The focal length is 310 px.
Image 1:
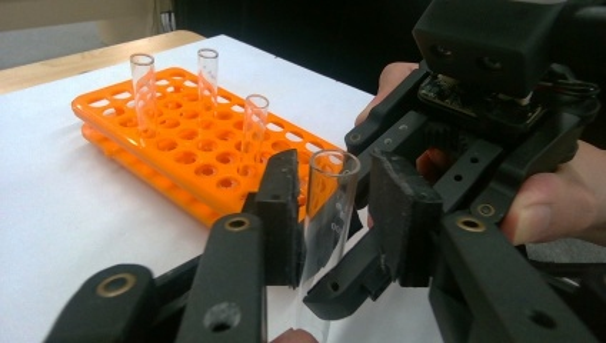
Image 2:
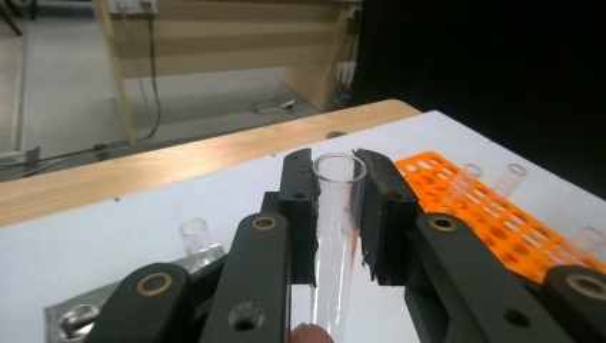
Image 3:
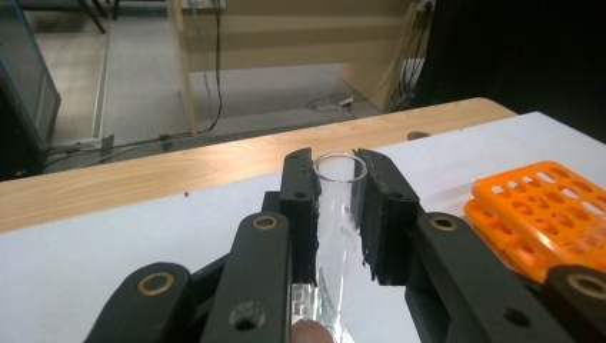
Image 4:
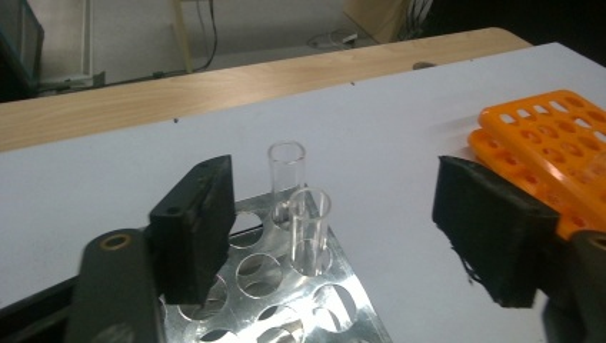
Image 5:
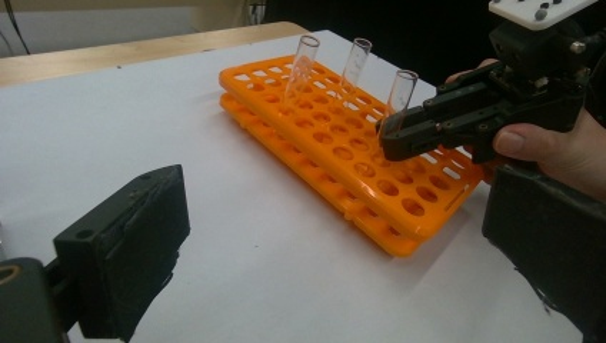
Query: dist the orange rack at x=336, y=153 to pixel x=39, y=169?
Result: From the orange rack at x=336, y=153 to pixel x=39, y=169 it is 23.1 centimetres.
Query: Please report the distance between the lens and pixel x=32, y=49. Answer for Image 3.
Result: Pixel x=32, y=49 sits 138.1 centimetres from the camera.
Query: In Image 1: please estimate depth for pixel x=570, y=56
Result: The estimated depth of pixel x=570, y=56 from the camera is 11.1 centimetres.
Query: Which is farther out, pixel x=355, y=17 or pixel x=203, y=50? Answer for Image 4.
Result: Of pixel x=355, y=17 and pixel x=203, y=50, the camera is farther from pixel x=355, y=17.
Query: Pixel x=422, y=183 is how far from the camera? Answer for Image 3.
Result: Pixel x=422, y=183 appears at a camera distance of 35.8 centimetres.
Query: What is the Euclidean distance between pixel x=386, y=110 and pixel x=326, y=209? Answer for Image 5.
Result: The estimated distance from pixel x=326, y=209 to pixel x=386, y=110 is 9.6 centimetres.
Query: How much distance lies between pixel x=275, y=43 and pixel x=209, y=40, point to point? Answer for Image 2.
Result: Pixel x=275, y=43 and pixel x=209, y=40 are 34.9 centimetres apart.
